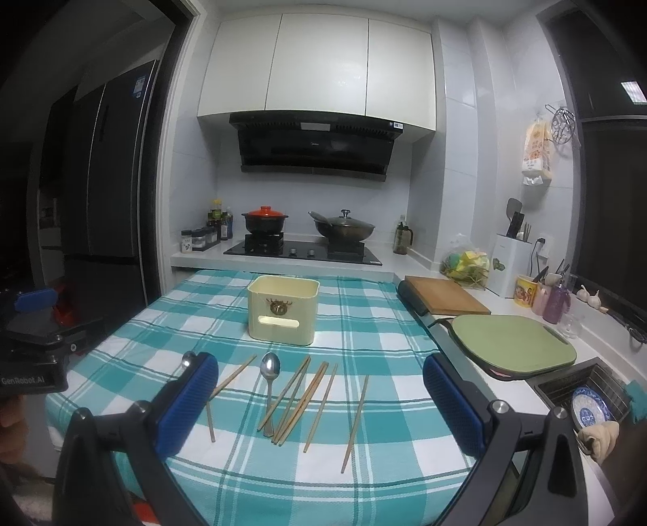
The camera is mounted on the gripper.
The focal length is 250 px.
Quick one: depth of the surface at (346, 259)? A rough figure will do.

About 1173 millimetres

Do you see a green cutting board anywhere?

Yes

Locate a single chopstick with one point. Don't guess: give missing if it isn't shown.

(355, 423)

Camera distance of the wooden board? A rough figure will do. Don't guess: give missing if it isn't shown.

About 747 millimetres

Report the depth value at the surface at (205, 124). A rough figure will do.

About 1103 millimetres

